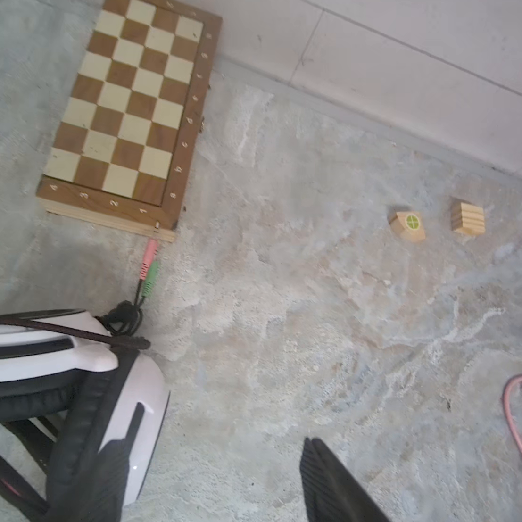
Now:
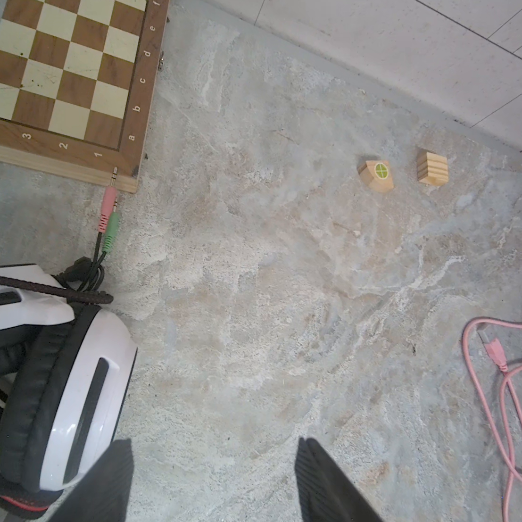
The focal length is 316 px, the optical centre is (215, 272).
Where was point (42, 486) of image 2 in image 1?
hidden
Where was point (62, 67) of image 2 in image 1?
[116, 135]
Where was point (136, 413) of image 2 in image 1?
[165, 450]
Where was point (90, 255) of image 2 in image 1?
[131, 299]
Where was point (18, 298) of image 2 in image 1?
[71, 344]
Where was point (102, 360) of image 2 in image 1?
[139, 404]
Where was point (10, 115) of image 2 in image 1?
[71, 178]
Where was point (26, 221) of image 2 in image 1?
[78, 266]
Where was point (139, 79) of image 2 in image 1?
[182, 143]
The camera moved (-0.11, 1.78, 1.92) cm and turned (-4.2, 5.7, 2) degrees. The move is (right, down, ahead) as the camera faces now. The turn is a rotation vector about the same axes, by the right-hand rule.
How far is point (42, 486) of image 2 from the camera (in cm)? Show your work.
Match in image 1: hidden, so can't triangulate
Estimated depth ≈ 16.1 cm
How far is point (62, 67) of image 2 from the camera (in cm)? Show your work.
Match in image 1: (116, 135)
Lens distortion: small, but non-square pixels can throw off triangulation
Estimated depth ≈ 25.1 cm
